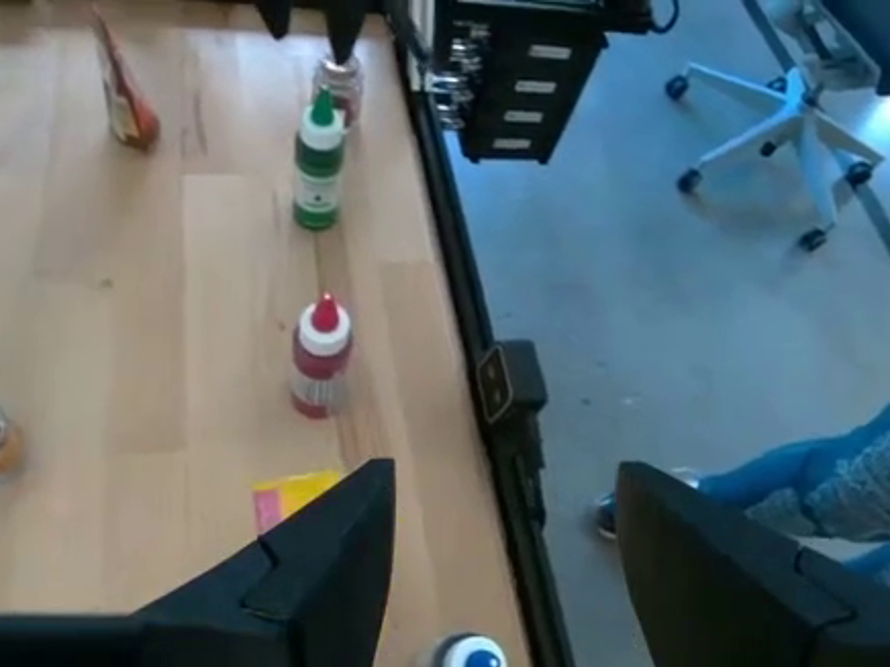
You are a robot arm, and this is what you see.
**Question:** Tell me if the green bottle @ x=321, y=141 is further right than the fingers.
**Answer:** no

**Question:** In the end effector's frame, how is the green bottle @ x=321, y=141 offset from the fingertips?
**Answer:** left 92 mm, then up 51 mm, then forward 363 mm

